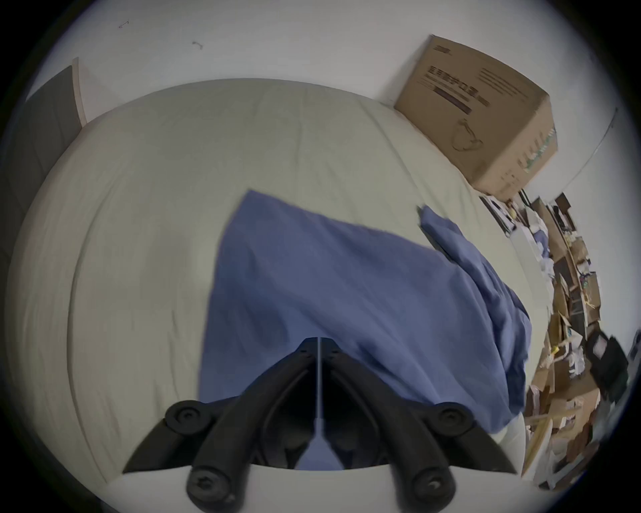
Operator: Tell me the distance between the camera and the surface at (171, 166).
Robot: approximately 18.2 cm
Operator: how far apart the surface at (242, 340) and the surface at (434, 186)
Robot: approximately 42.8 cm
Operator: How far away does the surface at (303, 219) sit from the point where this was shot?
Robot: approximately 19.4 cm
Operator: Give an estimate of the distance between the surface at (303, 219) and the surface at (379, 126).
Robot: approximately 43.8 cm
